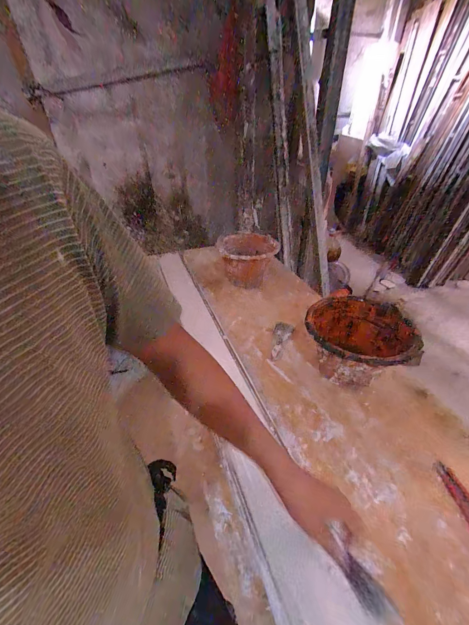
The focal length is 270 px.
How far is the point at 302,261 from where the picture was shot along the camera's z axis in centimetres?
160.6

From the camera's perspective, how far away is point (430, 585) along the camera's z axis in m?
0.424

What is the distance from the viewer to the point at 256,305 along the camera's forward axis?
1.114 m

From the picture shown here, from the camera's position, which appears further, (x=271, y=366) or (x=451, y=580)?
(x=271, y=366)

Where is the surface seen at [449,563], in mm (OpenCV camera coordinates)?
(351, 408, 444)

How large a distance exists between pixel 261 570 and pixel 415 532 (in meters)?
0.284

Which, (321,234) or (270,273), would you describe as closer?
(270,273)

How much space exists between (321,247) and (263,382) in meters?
1.024

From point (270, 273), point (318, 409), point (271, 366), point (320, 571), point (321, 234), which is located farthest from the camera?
point (321, 234)

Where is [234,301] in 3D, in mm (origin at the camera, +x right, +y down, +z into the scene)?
(-1, -46, 1108)

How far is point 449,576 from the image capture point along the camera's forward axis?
434mm

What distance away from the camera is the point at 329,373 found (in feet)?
2.421

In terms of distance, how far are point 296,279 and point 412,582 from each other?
96.8cm

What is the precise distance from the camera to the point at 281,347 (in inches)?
33.46

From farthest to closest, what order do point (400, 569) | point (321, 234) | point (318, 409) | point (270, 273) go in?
1. point (321, 234)
2. point (270, 273)
3. point (318, 409)
4. point (400, 569)

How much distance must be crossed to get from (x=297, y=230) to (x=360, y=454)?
3.948ft

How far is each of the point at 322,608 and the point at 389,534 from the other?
18.6cm

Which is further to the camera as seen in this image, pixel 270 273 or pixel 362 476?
pixel 270 273

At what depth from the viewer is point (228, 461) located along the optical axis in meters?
0.520

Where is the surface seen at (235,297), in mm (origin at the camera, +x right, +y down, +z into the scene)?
(6, -65, 1129)

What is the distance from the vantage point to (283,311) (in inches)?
42.95

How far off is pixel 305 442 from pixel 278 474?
0.244 metres

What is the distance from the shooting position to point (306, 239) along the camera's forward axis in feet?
5.011
